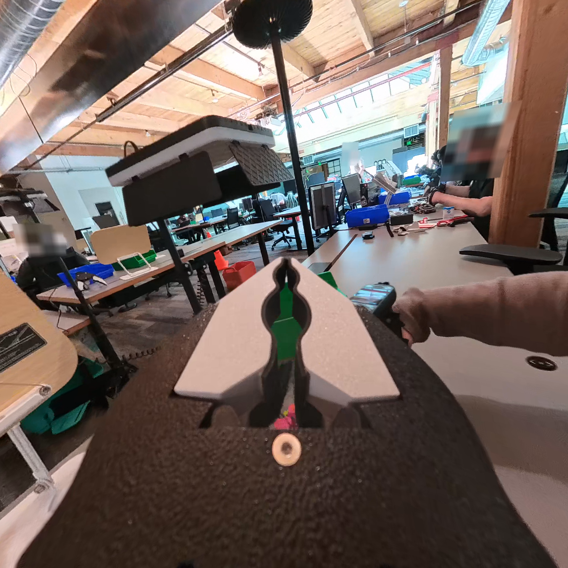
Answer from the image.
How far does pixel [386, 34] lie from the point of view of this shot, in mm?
4521
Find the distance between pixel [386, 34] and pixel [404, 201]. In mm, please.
4570
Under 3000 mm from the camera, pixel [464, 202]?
yes
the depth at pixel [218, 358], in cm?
7.4
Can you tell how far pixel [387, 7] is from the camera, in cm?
380.2
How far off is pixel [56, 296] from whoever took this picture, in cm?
151.3
